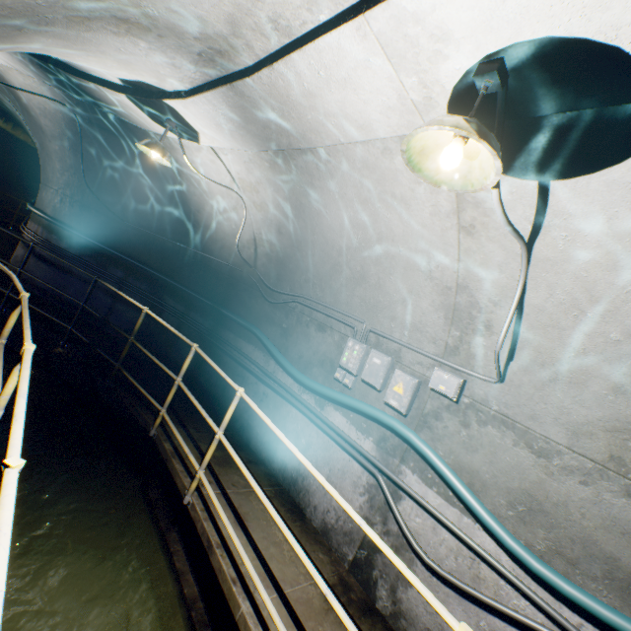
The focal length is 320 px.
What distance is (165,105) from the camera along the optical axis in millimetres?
3771

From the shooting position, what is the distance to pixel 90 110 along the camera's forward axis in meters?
5.51

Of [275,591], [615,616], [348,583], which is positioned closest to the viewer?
[615,616]

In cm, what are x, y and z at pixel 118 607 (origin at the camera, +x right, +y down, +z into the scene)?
(-185, 276, 297)

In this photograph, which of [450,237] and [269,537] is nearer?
[450,237]

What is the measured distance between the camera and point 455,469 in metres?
3.01

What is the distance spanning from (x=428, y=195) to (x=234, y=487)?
3840 millimetres

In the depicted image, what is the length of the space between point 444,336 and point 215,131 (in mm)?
3544

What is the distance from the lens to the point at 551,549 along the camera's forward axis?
7.90 ft

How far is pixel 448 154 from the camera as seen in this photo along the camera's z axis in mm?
1494

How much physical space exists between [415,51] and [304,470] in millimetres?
4341

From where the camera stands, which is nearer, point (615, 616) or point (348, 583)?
point (615, 616)

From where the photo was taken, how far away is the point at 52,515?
352 centimetres

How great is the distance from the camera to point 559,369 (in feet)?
8.16

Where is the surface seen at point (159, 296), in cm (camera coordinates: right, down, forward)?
(-332, -41, 670)

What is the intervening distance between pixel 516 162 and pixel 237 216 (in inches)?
173

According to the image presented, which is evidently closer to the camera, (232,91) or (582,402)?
(582,402)

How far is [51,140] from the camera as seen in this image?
6527 millimetres

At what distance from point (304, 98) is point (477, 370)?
278 cm

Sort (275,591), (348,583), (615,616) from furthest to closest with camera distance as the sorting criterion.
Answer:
(348,583), (275,591), (615,616)

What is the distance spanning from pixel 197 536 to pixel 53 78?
6.59m

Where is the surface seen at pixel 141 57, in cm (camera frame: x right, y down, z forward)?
(-159, -235, 288)

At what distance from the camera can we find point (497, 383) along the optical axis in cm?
287
